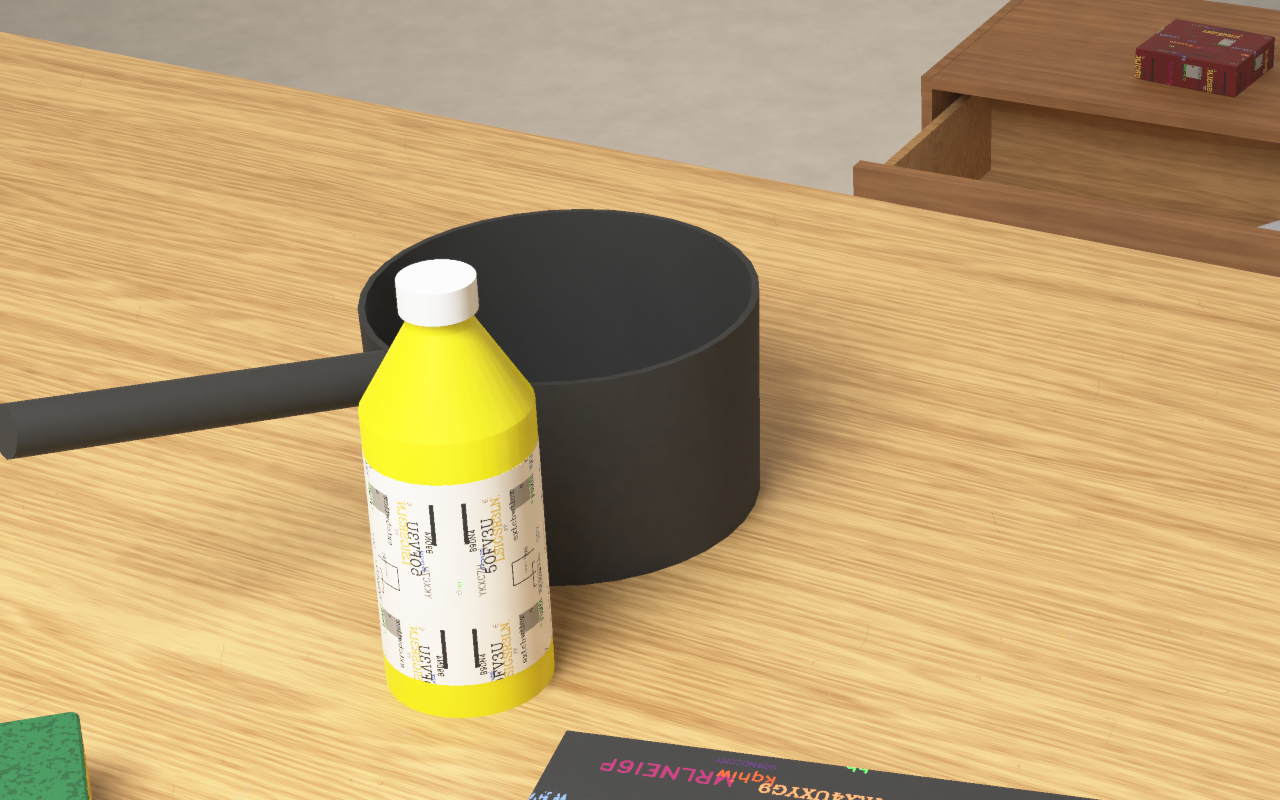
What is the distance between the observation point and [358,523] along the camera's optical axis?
130.1 cm

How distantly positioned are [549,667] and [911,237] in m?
0.432

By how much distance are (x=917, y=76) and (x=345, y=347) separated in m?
2.541

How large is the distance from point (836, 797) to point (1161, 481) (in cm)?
35.7

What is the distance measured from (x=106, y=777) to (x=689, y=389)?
10.97 inches

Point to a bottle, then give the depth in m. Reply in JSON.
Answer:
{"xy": [455, 507], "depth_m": 1.120}

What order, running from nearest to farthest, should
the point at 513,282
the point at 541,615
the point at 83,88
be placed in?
1. the point at 541,615
2. the point at 513,282
3. the point at 83,88

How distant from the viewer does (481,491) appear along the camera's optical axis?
1120 mm

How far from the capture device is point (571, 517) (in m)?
1.231

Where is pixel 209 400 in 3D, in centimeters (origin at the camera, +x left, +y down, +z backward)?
(16.9, 0.0, -118.1)

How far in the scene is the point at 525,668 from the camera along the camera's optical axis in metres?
1.165

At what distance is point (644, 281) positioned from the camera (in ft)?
4.442

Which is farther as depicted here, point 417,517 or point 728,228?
point 728,228

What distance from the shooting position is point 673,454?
123.2 centimetres

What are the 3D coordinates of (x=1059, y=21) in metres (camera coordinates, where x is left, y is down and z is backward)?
(-0.344, -0.310, -2.473)

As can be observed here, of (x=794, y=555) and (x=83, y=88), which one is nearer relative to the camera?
(x=794, y=555)

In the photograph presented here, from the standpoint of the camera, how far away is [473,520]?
1124 millimetres

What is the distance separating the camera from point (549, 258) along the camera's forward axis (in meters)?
1.357
